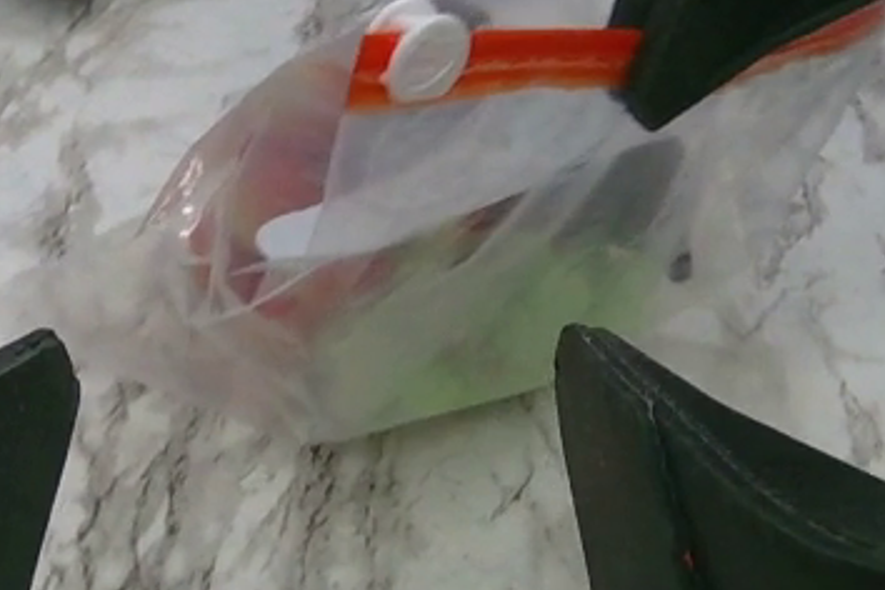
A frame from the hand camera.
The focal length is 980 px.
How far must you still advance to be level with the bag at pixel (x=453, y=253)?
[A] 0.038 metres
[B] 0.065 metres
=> [B] 0.065 metres
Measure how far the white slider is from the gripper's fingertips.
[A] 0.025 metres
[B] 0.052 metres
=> [B] 0.052 metres
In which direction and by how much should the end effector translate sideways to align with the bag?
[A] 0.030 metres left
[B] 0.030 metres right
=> [B] 0.030 metres right
